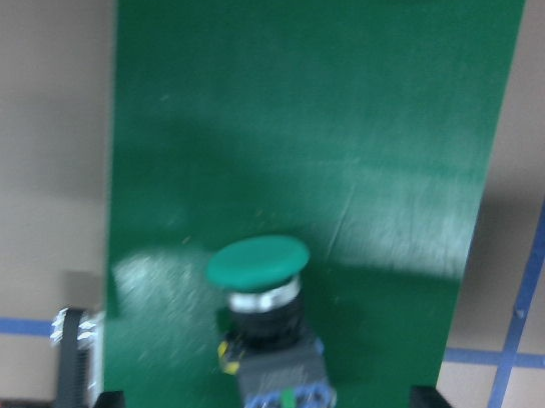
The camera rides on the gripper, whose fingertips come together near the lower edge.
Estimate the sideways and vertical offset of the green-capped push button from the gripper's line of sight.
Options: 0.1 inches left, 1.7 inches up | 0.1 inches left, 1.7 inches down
0.1 inches left, 1.7 inches up
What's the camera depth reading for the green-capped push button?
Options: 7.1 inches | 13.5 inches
7.1 inches
